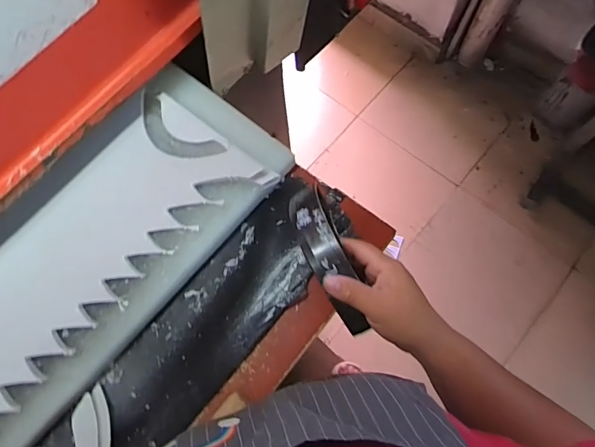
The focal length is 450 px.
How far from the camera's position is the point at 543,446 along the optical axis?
387mm

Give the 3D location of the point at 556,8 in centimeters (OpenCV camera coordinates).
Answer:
(91.0, -75.4, 156.8)

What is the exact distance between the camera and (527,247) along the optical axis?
57.85 inches

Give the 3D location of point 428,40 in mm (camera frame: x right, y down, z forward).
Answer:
(556, -775, 1890)

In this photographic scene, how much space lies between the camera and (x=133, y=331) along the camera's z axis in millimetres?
595

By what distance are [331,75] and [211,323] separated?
162.0 centimetres

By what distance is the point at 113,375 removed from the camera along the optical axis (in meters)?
0.593

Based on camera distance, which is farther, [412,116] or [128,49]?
[412,116]

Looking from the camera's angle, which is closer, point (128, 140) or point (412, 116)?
point (128, 140)

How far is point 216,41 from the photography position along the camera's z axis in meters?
0.655

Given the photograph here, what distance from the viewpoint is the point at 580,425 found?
1.308 ft

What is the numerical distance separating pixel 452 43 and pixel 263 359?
1.777 meters

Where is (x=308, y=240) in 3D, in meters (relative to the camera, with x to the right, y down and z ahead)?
(0.011, 0.017, 0.441)

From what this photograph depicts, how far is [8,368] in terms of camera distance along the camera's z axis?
61.7cm

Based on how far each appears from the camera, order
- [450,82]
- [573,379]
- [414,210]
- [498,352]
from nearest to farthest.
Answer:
[573,379] → [498,352] → [414,210] → [450,82]

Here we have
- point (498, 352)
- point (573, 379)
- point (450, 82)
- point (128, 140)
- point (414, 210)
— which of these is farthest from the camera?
point (450, 82)

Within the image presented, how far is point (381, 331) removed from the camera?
40.9 centimetres

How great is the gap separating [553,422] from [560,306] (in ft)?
3.810

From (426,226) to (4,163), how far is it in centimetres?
147.1

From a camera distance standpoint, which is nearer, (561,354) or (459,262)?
(561,354)

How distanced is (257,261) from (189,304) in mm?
113

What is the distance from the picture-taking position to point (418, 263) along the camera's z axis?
176.5 centimetres

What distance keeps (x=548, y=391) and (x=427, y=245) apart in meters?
0.628
